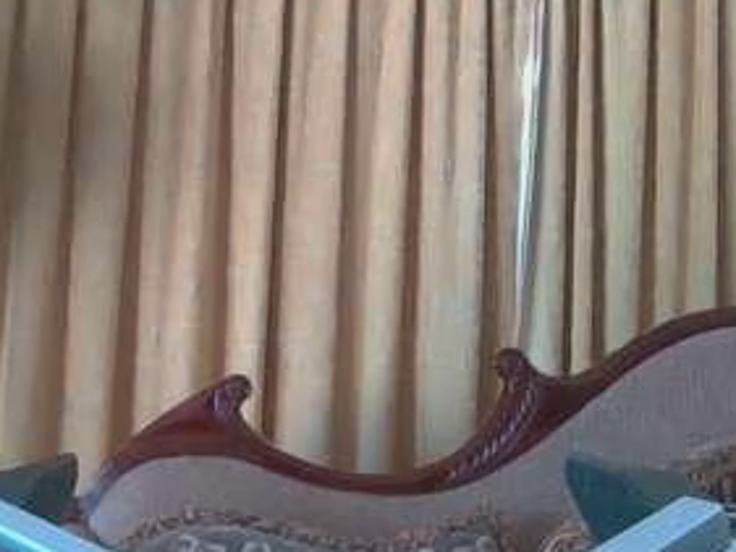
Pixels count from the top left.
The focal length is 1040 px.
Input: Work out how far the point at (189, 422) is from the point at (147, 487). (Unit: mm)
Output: 157 millimeters.
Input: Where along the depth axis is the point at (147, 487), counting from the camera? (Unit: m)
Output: 1.98 meters.
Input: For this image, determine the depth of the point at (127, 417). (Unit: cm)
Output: 258 centimeters.
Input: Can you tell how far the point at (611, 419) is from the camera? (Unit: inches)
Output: 84 inches.
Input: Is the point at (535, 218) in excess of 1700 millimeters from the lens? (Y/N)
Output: Y.
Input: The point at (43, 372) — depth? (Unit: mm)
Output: 2572 millimeters.
